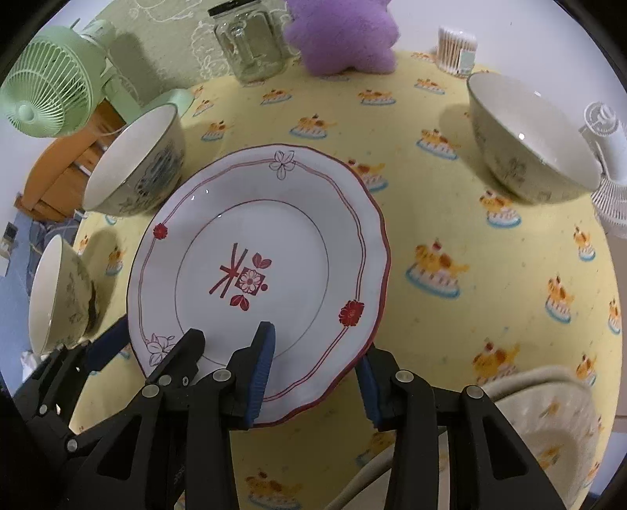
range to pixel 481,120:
10.3 centimeters
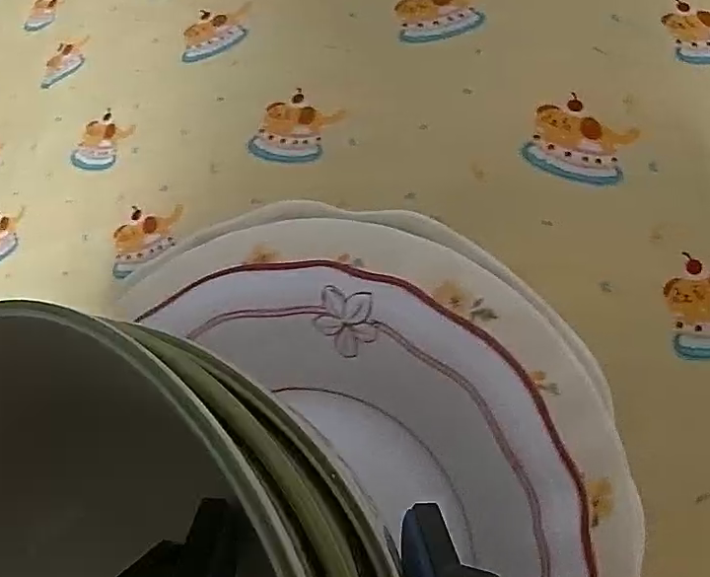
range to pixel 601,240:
19.5 centimeters
